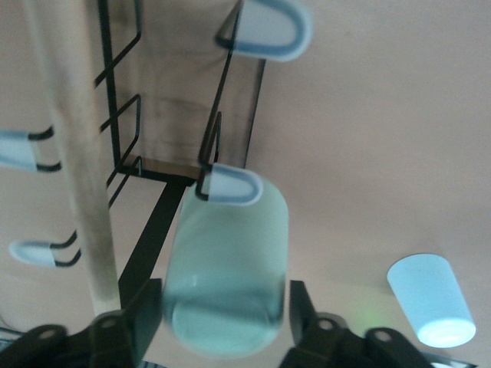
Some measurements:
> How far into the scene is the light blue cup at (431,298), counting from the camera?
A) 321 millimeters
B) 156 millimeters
A)
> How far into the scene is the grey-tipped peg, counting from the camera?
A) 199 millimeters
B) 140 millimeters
B)
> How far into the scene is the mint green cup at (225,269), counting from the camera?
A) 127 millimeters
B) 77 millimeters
A)
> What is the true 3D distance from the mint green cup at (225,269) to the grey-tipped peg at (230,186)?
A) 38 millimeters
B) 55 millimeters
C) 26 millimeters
A)
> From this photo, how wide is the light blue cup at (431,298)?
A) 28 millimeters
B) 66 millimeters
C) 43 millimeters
B)
